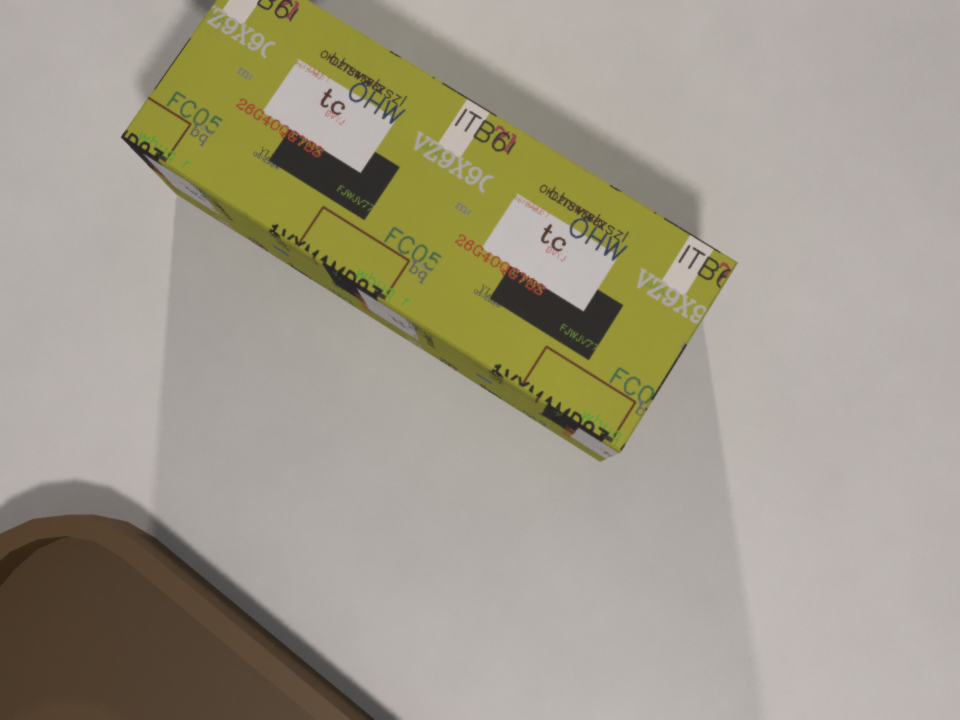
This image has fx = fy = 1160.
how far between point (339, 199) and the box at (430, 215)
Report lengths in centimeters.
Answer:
3.1
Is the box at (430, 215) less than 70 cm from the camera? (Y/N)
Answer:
Y.
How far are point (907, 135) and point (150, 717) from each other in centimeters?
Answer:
36.7
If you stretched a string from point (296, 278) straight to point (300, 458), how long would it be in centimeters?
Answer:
7.0
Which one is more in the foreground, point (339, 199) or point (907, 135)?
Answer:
point (339, 199)
